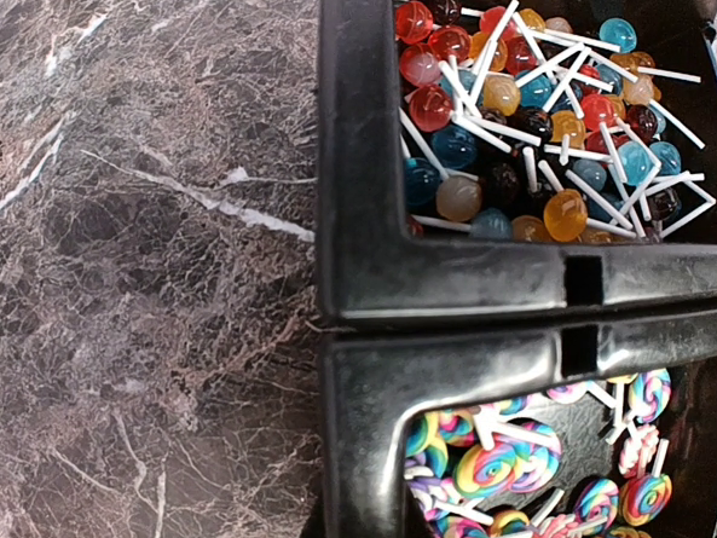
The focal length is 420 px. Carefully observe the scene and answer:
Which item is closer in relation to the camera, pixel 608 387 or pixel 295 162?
pixel 608 387

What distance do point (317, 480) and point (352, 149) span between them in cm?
15.2

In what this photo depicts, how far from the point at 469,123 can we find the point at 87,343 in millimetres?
174

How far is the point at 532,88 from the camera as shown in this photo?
129 mm

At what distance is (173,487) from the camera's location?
152 mm

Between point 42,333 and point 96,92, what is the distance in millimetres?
115

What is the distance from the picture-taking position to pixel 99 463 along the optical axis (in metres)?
0.148

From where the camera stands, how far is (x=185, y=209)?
0.527 feet

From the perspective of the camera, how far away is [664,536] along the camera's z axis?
118 millimetres

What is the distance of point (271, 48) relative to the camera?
0.557 ft

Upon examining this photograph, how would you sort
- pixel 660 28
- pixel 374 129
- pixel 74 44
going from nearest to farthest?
pixel 374 129 < pixel 660 28 < pixel 74 44

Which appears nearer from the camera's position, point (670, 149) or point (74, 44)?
point (670, 149)

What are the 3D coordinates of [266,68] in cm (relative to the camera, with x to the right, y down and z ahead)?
(-4.1, -9.0, 16.9)

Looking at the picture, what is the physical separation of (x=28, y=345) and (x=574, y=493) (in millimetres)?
244

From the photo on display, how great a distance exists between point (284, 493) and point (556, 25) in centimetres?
22.0

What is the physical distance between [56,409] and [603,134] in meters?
0.254

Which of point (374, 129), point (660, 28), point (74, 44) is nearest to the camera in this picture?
point (374, 129)

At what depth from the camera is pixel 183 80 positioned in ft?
0.537

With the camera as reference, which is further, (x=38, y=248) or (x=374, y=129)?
(x=38, y=248)

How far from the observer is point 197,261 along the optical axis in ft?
0.525

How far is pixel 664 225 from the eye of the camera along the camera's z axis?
131 mm

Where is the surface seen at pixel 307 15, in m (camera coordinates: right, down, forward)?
(-0.024, -0.122, 0.173)

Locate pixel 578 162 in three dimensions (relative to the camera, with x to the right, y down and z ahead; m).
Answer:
(0.077, -0.037, 0.129)
